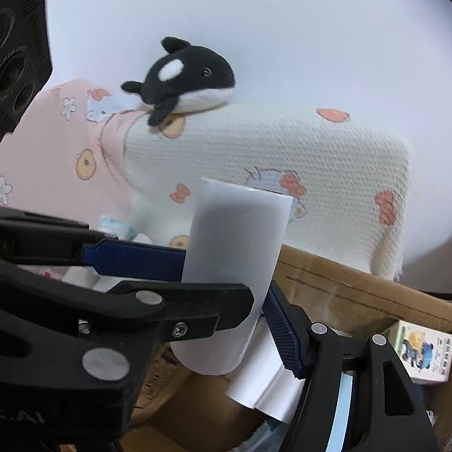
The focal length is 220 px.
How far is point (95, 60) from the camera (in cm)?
33.1
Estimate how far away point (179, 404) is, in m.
0.212
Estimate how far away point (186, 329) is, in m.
0.072
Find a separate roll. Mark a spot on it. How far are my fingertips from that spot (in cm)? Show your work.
Where the fingertips would meet: at (202, 286), depth ≈ 12.9 cm
Separate roll: at (239, 224), depth ≈ 9.7 cm
Ahead = object depth − fingertip depth = 9.7 − 12.9 = -3.2 cm
Right of the fingertips ≈ 1.6 cm
Down from the fingertips ≈ -3.7 cm
Straight-line distance = √(ahead² + right² + down²) = √((-3.2)² + 1.6² + (-3.7)²) = 5.1 cm
